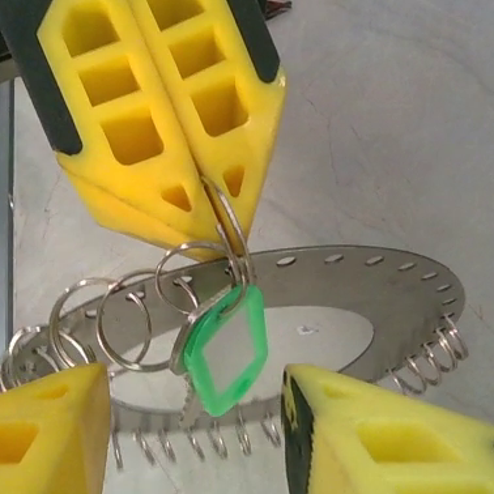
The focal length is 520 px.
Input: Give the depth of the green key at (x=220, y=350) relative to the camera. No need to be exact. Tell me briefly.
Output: From the lens, the green key at (x=220, y=350) is about 0.11m away.
